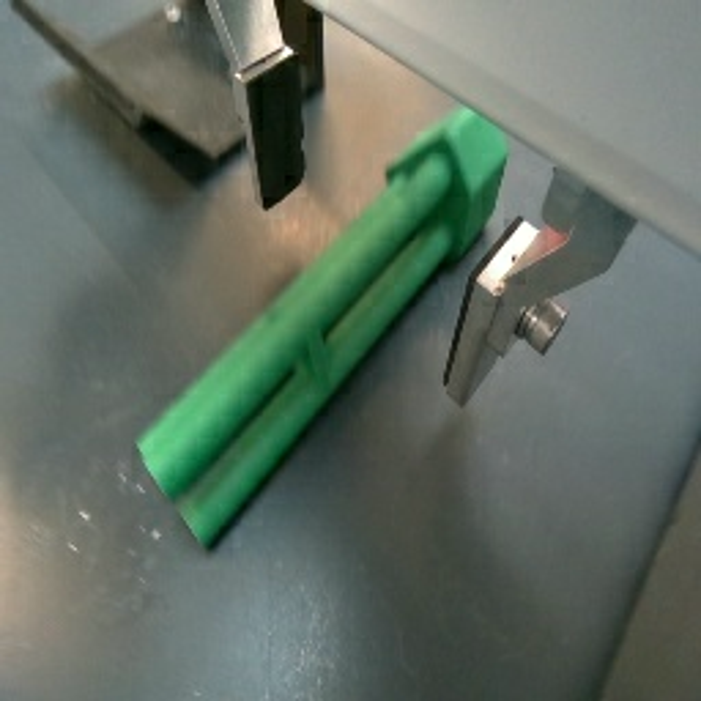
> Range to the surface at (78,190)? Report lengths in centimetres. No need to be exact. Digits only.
20
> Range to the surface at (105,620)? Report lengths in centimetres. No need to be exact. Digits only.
12
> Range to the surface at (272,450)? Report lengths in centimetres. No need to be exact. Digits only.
13
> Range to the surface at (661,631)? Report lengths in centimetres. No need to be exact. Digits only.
10
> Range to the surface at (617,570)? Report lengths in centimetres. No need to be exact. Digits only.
12
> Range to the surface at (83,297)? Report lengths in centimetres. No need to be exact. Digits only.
17
